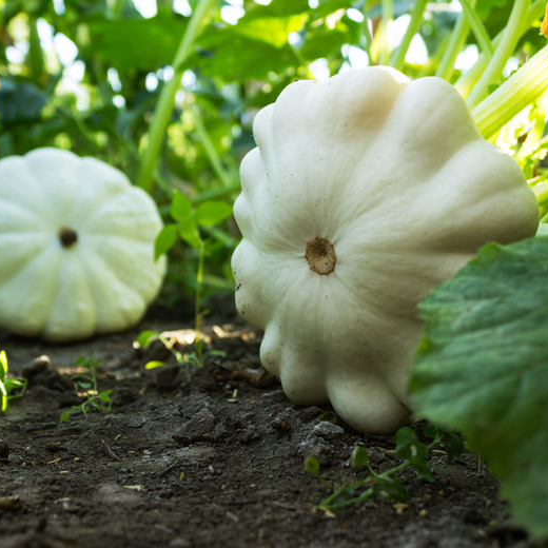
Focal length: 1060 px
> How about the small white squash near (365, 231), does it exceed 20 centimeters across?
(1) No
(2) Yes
(1)
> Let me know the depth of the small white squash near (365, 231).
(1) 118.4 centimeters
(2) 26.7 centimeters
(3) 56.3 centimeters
(3)
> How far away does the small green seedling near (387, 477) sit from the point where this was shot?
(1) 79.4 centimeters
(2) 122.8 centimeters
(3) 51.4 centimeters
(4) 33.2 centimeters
(3)
